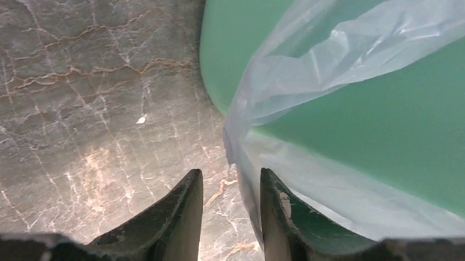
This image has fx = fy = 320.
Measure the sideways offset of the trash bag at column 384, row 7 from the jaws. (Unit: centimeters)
Right by 5.3 cm
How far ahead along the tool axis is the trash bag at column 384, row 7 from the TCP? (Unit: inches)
0.8 in
